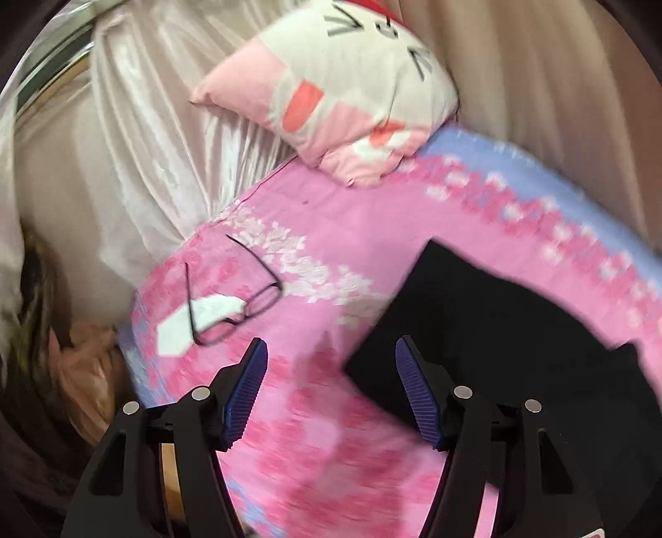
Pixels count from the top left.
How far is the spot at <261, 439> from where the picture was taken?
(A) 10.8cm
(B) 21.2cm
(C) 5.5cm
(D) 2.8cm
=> (B) 21.2cm
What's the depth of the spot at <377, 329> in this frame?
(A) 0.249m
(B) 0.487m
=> (A) 0.249m
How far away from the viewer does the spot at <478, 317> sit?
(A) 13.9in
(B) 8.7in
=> (B) 8.7in
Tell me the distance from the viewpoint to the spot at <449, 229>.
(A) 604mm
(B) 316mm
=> (B) 316mm
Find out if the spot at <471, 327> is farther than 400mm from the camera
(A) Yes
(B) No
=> (B) No
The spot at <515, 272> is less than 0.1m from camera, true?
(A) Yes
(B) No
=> (B) No
